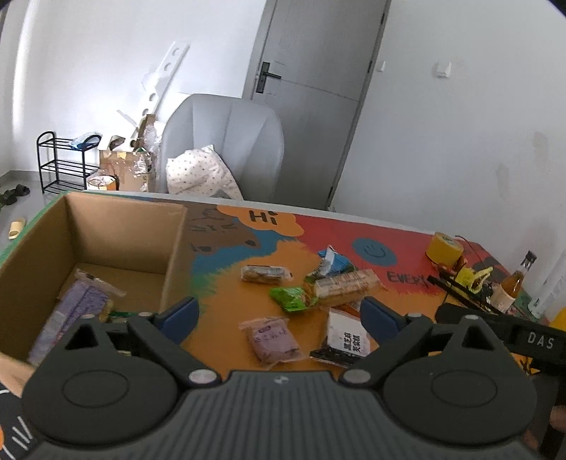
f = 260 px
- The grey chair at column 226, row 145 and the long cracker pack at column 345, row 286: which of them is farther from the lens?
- Probably the grey chair.
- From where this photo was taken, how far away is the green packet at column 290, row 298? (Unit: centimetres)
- 29.5 centimetres or so.
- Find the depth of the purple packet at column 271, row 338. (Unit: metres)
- Roughly 0.245 metres from the viewpoint.
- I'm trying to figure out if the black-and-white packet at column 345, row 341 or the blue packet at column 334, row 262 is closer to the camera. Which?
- The black-and-white packet is nearer.
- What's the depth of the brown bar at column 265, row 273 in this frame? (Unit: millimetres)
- 333 millimetres or so.
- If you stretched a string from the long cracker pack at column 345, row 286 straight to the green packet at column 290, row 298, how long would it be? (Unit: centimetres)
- About 7.4 centimetres, straight-line.
